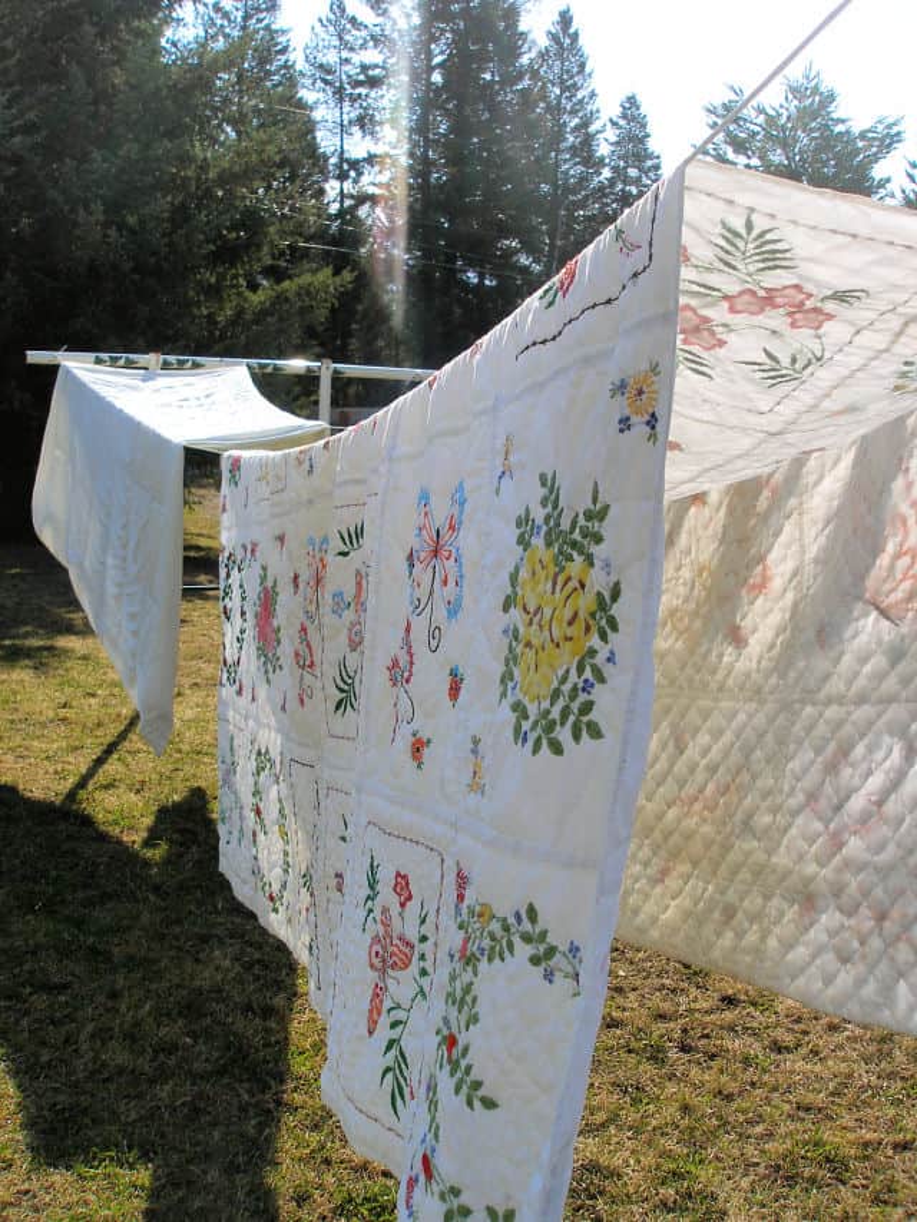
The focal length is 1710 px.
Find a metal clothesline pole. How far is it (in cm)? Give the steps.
Position in the image: (227, 363)
Edges: (26, 354), (427, 377)
Span in the image = √((427 − 26)² + (377 − 354)²) = 402 px
Physical span ≈ 115.4 cm
Distance = focal length × physical span ÷ span in the image = 1710 × 115.4 ÷ 402 = 490.9 cm
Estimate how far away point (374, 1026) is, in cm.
247.2
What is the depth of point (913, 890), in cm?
251.1
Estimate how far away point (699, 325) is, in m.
2.279
